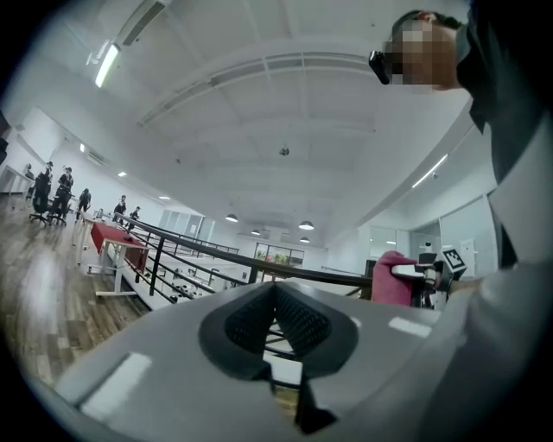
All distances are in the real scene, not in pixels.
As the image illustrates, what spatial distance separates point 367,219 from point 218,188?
532.8cm

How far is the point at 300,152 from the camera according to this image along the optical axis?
2.905 metres

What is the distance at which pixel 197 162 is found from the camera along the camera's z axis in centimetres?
386.6

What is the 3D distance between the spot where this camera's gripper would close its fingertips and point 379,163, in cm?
254.1

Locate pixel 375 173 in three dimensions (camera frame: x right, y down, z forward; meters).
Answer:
(1.745, -0.817, 1.873)

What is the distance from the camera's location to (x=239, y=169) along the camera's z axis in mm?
3966

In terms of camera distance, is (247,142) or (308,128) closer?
(308,128)

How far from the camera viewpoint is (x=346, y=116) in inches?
70.34

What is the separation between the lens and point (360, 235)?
3.027 meters

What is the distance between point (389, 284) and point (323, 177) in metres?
3.824

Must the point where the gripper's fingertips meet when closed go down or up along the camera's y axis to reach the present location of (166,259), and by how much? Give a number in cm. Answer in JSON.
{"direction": "down", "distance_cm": 121.6}

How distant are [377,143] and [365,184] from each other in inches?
31.83

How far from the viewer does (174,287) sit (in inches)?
44.67

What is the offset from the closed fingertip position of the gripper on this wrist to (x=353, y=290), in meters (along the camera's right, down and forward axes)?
(1.341, 1.133, 1.772)

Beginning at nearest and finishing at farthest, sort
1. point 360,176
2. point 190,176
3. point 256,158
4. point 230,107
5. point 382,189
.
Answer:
point 382,189 < point 230,107 < point 360,176 < point 256,158 < point 190,176

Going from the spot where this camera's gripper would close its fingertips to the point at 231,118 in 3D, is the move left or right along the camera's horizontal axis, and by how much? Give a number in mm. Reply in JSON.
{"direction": "left", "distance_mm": 912}

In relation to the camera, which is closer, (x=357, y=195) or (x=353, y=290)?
(x=353, y=290)

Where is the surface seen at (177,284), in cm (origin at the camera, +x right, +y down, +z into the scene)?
(-395.1, 259.7, 433.0)

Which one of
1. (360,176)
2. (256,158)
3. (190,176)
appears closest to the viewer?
(360,176)

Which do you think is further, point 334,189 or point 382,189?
point 334,189

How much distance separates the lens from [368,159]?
7.000ft

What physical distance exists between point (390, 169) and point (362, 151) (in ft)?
4.399

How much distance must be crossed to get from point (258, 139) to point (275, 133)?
44.4cm

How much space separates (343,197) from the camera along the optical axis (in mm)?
4008

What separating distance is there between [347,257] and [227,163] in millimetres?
4704

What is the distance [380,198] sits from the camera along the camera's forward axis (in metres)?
1.690

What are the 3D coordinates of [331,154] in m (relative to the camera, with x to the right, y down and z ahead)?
(1.341, -1.564, 2.766)
